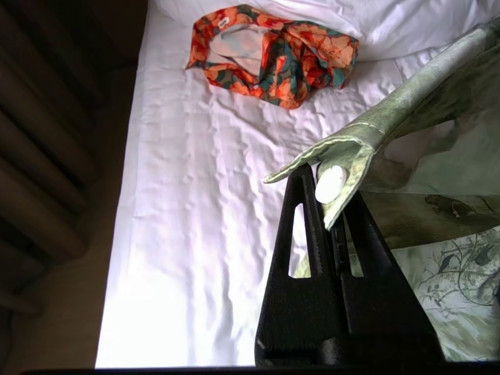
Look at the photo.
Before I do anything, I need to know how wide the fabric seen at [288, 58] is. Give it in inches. 7.9 inches
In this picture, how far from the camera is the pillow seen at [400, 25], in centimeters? 82.8 centimeters
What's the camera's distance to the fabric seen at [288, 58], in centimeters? 78.9 centimeters
